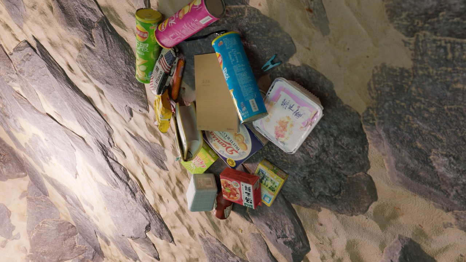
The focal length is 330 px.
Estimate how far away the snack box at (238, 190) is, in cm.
101.8
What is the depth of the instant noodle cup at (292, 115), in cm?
81.1
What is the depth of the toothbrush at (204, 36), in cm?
89.0
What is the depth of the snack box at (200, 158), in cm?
114.9
